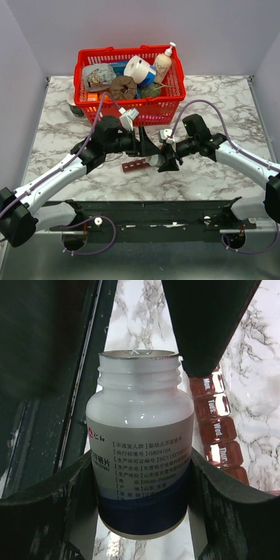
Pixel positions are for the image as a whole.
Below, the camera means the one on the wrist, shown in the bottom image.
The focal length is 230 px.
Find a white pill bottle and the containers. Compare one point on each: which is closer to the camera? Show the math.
White pill bottle: at (140, 408), depth ≈ 8.9 cm
Containers: at (217, 426), depth ≈ 25.9 cm
Depths: 8.9 < 25.9
Closer to the camera: white pill bottle
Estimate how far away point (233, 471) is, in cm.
24.5
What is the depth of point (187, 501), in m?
0.122
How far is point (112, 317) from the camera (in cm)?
34.5
